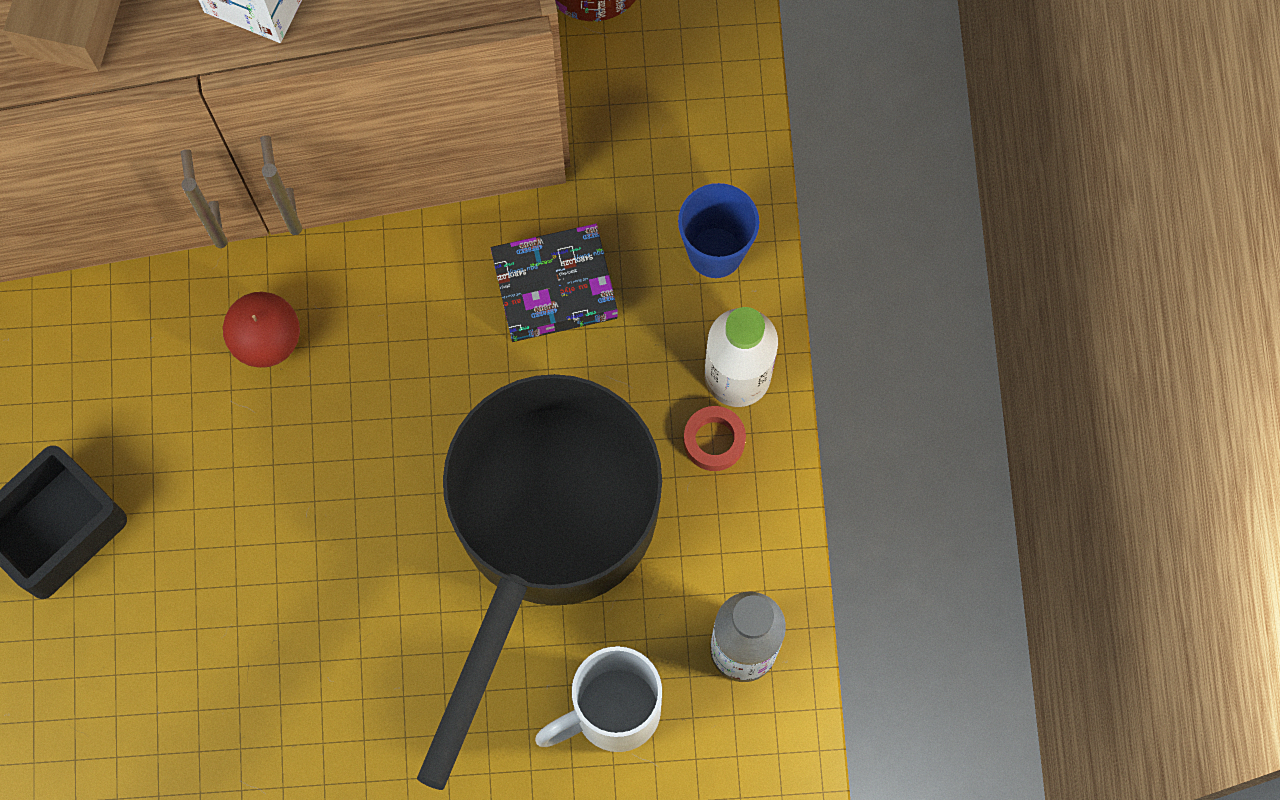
the box seen at (554, 282) camera range - 1.92m.
spatial distance the mug seen at (611, 702) to the cup seen at (718, 228) - 0.41m.
depth reading for the mug seen at (611, 702) - 1.86m.
3D distance between point (709, 116) and the box seen at (554, 282) - 0.21m.
point (556, 561) to point (941, 450) straight line - 0.90m.
depth to point (238, 231) - 1.93m.
the cup seen at (718, 228) distance from lens - 1.95m.
depth at point (532, 267) - 1.92m.
